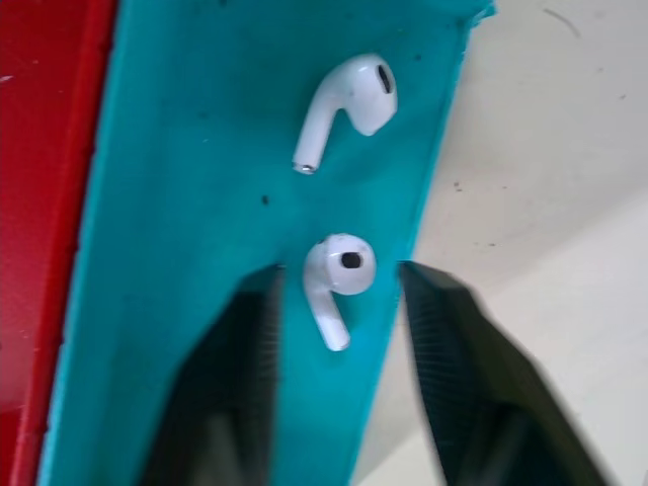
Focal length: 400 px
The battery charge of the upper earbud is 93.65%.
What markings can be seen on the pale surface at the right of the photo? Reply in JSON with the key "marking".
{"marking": "small dark specks"}
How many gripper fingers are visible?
two fingers
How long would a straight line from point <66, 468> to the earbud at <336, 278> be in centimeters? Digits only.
7.2
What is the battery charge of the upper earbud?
The upper earbud's battery charge is 93.65%.
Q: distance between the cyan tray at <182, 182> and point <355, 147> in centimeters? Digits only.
4.7
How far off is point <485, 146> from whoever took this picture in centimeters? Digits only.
11.9
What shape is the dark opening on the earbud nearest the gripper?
a rounded oval
